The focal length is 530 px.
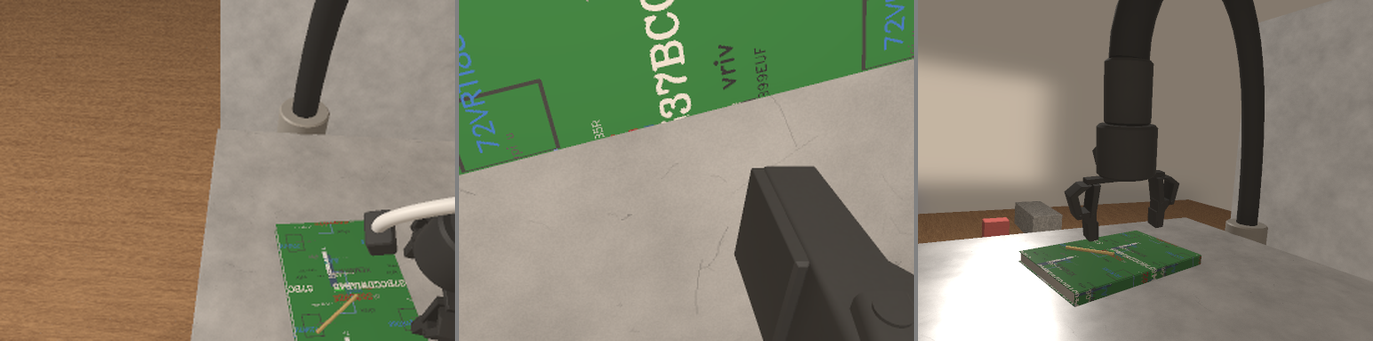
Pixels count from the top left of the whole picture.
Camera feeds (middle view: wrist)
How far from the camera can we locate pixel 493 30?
125 mm

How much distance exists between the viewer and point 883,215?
21.6cm

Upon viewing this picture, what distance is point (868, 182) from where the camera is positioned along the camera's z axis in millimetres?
206

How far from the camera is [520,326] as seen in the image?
196 millimetres

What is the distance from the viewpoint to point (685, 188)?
7.27 inches

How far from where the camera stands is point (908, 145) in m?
0.202

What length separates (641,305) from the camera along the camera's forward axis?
20.7cm

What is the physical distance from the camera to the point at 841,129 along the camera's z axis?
0.624ft

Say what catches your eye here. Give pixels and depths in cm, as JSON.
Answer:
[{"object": "book", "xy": [542, 0], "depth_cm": 12.5}]
